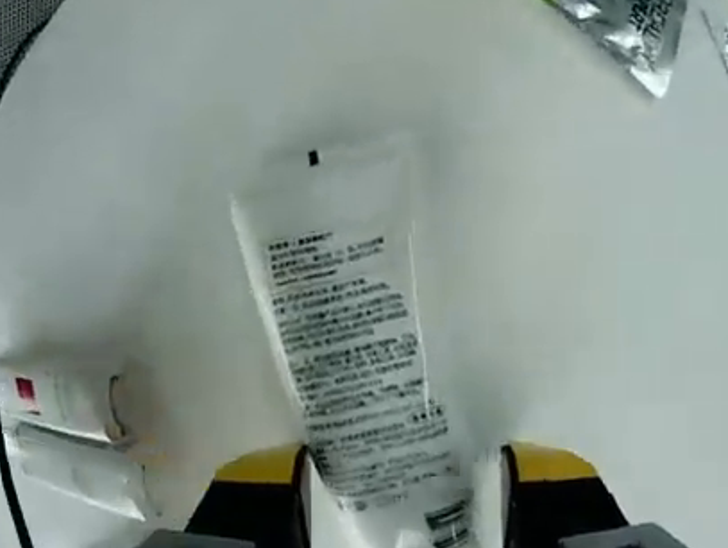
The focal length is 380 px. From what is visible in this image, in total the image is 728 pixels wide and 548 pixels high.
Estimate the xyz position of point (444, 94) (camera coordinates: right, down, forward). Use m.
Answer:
(0.026, -0.063, 0.119)

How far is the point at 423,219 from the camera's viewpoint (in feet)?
0.390

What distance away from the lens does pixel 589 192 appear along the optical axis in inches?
4.55

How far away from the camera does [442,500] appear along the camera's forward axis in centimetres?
9.4

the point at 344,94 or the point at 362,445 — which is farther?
the point at 344,94

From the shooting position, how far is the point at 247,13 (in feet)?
0.403

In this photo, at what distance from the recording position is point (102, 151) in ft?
0.417

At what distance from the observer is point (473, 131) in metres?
0.118

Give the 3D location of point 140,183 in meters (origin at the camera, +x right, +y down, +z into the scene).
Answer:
(-0.088, -0.035, 0.126)

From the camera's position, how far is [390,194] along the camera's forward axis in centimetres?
11.6

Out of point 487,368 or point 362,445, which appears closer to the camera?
point 362,445

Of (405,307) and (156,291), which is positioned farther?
(156,291)

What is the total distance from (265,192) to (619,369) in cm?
14.3

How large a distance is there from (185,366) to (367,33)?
0.454 ft

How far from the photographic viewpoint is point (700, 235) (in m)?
0.112

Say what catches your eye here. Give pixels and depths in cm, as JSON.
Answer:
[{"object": "white table", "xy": [671, 307], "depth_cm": 11.3}, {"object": "white tube", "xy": [349, 307], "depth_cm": 10.5}]

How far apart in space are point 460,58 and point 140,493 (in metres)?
0.193

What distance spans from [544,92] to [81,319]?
20.6 centimetres
